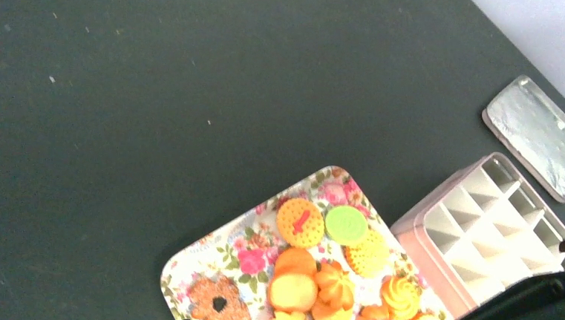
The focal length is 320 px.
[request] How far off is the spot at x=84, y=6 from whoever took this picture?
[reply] Around 35.4 cm
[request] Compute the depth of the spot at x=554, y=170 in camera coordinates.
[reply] Around 49.3 cm
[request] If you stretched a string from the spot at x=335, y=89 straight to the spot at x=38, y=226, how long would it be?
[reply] Around 34.0 cm
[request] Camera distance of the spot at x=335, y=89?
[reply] Around 42.1 cm
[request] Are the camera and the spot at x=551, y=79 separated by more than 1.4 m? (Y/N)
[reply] N
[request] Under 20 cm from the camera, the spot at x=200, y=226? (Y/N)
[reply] N
